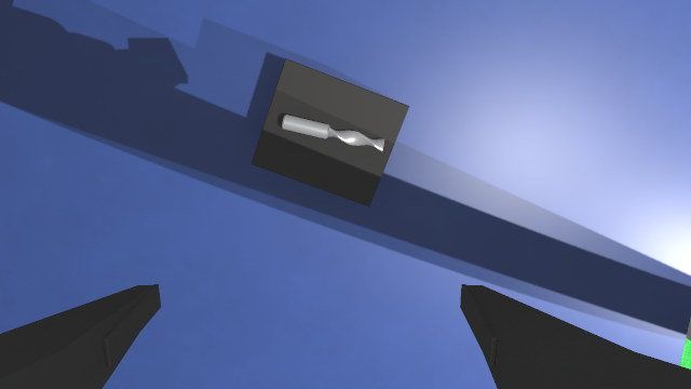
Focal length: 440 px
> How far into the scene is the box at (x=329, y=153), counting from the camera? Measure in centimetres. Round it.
39
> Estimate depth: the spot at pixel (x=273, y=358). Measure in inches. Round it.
19
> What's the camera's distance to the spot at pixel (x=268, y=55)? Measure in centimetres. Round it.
42
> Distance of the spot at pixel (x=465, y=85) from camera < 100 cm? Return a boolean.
True
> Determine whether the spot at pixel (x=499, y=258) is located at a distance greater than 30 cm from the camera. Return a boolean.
True
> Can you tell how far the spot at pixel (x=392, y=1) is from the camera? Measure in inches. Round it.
16
